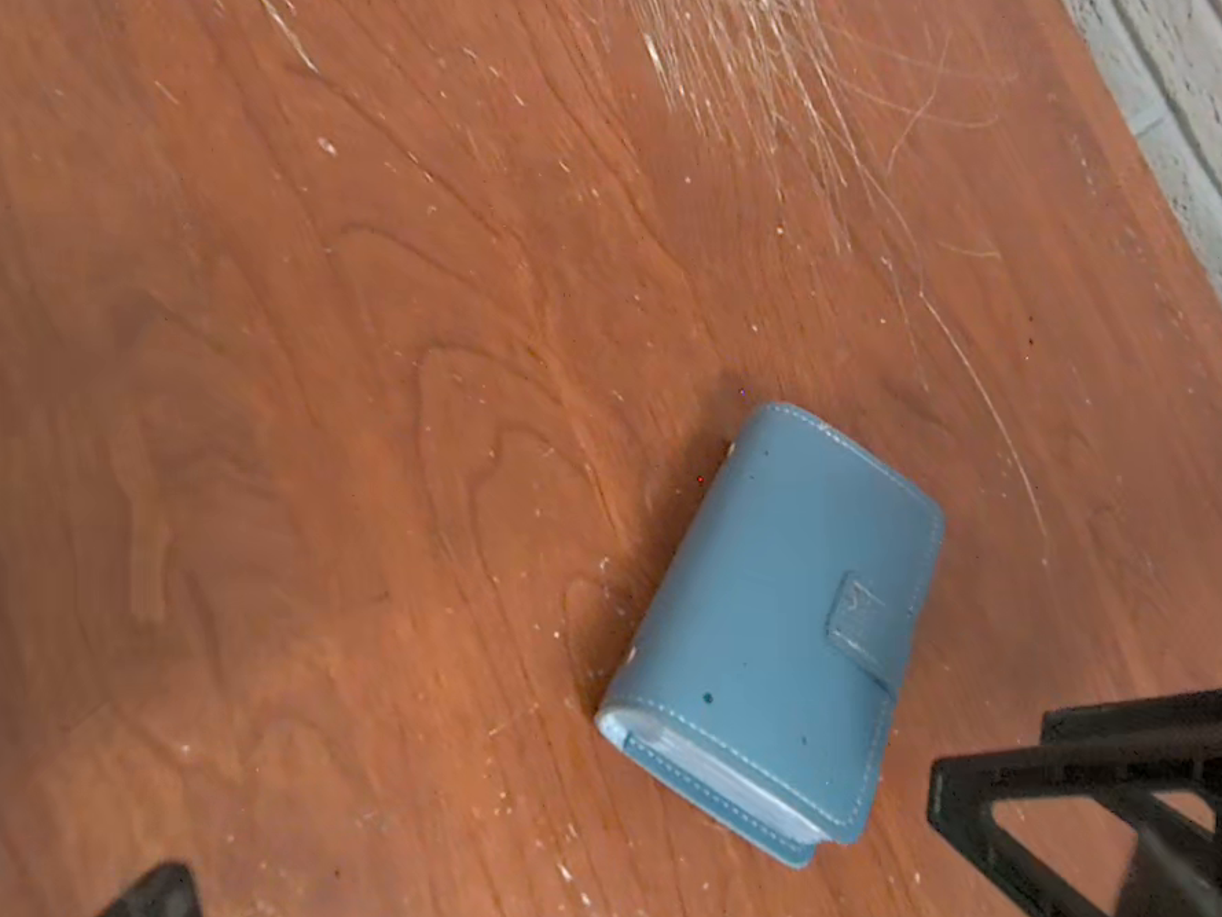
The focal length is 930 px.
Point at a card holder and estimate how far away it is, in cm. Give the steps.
Pixel: (764, 672)
Edges: (708, 813), (882, 463)
Size in the image = √((882 - 708)² + (813 - 463)²) = 391 px
Real size ≈ 10.9 cm
Distance = focal length · real size / size in the image = 930 · 10.9 / 391 = 25.9 cm
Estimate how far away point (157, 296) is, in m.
0.236
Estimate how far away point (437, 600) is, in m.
0.244
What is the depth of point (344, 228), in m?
0.270
